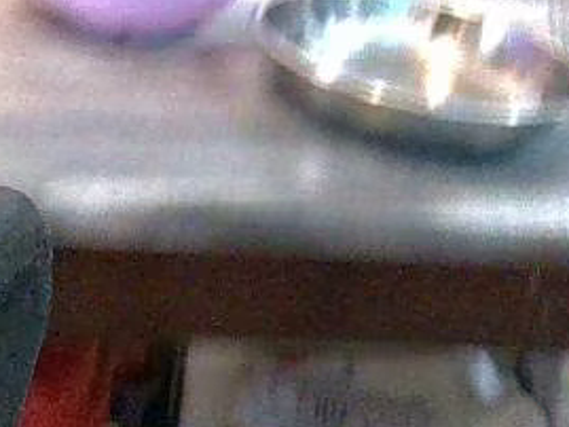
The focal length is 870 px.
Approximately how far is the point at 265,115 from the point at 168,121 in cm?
4.5

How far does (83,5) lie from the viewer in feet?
1.32

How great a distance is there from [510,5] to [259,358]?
477 millimetres

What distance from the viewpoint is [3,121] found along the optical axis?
13.33 inches

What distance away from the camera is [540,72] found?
0.43 m

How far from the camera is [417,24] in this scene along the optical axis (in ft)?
1.49

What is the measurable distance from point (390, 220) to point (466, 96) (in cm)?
12.3

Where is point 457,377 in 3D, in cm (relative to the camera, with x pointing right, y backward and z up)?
(19.1, -95.5, -18.0)

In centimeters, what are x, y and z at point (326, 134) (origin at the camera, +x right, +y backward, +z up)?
(1.8, -37.2, 3.4)

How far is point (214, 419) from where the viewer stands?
94.3cm

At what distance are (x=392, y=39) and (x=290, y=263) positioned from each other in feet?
0.56

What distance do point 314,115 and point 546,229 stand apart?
0.11 m

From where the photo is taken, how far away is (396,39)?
448mm

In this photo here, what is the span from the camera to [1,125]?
335 mm

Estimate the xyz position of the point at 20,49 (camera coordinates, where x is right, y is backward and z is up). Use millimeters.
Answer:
(-124, -400, 77)

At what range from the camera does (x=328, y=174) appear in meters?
0.34

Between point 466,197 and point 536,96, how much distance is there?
0.10 metres

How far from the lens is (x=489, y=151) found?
1.204 ft
